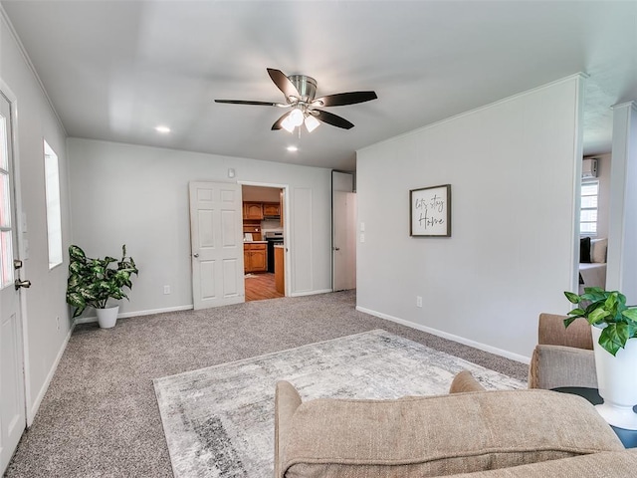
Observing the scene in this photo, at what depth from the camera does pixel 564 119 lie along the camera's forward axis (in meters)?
2.50

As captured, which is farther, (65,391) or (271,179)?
(271,179)

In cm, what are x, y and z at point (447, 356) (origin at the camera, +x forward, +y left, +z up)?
(294, -121, -110)

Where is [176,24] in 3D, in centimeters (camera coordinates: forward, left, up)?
(181, 82, 124)

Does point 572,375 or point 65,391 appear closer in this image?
point 572,375

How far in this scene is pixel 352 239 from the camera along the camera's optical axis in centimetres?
639

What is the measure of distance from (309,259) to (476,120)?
363cm

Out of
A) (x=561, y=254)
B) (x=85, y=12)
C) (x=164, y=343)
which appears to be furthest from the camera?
(x=164, y=343)

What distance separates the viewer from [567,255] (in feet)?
8.25

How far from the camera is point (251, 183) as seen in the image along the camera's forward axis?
529cm

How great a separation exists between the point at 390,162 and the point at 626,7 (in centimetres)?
255

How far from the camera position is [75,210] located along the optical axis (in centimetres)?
409

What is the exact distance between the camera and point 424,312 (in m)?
3.71

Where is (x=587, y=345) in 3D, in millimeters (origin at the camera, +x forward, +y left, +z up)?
(1646, -1417, -558)

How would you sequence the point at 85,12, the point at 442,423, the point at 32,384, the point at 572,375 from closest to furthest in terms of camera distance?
1. the point at 442,423
2. the point at 572,375
3. the point at 85,12
4. the point at 32,384

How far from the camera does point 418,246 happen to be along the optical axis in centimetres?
376

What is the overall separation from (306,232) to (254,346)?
288 centimetres

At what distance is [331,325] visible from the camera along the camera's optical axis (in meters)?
3.99

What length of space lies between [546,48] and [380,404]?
2534 mm

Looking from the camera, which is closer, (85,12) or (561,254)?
(85,12)

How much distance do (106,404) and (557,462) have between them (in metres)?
2.62

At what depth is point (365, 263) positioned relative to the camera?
15.0 ft

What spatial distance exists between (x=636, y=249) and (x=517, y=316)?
171 cm
